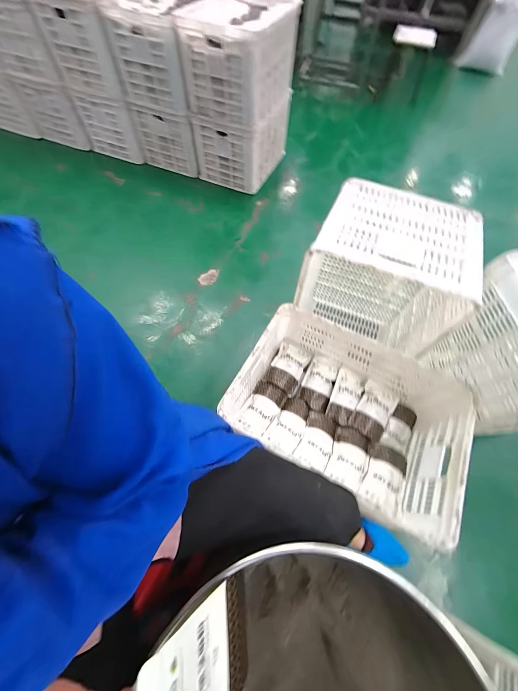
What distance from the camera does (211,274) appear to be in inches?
54.48

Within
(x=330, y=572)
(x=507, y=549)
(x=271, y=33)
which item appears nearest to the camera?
(x=330, y=572)

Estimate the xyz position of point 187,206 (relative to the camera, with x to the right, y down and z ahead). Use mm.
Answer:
(-462, -905, 1699)

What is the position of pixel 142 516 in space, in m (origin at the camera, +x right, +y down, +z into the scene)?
(-0.106, 0.156, 0.239)

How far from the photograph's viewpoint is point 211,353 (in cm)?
116.0

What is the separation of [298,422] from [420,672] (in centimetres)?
55.6

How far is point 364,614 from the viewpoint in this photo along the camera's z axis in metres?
0.488

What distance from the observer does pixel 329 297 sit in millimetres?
1255

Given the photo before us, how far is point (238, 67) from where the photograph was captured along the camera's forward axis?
127.9cm

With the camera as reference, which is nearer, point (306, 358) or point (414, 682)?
point (414, 682)

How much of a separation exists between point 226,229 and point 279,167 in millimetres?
694

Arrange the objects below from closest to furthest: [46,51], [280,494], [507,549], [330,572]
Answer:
[280,494] < [330,572] < [507,549] < [46,51]

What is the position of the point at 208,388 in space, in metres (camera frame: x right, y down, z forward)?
(-0.210, 0.178, 1.079)

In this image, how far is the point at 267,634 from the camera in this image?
557 millimetres

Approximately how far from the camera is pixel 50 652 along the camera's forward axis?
0.155 m

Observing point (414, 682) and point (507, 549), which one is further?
point (507, 549)

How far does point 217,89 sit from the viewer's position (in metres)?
1.370

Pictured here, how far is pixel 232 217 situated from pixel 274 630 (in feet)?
5.894

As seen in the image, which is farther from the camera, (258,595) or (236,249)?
(236,249)

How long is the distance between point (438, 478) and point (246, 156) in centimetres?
186.2

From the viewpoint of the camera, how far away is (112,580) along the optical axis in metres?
0.202

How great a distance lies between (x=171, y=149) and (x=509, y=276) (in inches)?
78.23

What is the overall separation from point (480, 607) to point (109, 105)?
2.816 m
